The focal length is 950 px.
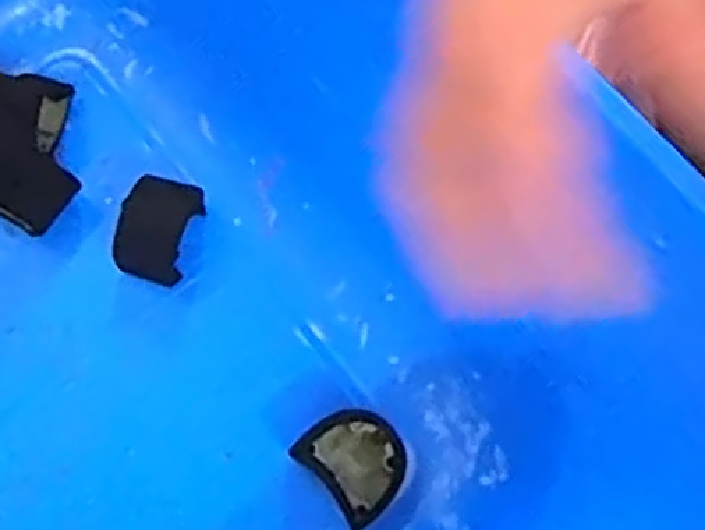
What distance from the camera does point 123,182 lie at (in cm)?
49.8

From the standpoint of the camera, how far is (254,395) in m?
0.478

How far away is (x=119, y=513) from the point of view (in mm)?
462

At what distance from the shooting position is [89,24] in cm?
51.1

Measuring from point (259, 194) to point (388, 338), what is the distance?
3.85 inches

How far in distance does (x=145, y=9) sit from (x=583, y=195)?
34.8 centimetres

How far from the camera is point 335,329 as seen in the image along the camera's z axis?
0.482 meters

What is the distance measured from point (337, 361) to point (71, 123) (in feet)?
0.626

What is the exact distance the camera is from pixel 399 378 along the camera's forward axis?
475 millimetres

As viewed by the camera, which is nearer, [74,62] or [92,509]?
[92,509]

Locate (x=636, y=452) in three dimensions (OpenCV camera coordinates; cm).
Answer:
(10.7, 7.0, 37.1)

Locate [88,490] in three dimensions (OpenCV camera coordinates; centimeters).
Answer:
(-12.5, 10.5, 46.4)

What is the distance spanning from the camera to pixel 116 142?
503mm

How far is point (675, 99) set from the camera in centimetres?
22.0

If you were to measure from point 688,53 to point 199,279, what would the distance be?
31.7 centimetres

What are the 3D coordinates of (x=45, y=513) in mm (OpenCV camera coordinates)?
(-144, 115, 459)

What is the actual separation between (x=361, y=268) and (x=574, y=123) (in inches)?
10.21

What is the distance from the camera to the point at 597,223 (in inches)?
9.06

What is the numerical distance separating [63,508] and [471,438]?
194 millimetres

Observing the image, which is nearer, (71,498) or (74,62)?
(71,498)
